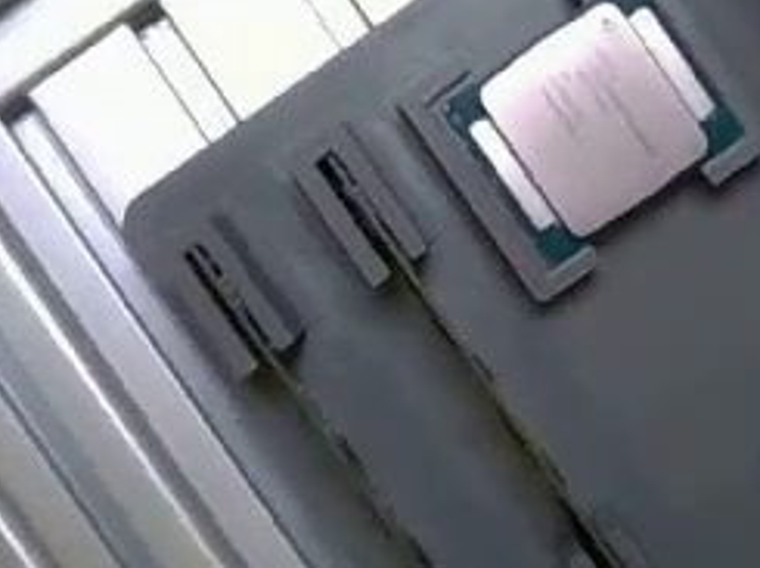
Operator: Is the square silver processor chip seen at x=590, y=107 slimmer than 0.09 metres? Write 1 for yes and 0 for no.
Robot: 1
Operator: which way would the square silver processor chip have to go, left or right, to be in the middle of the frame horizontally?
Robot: left
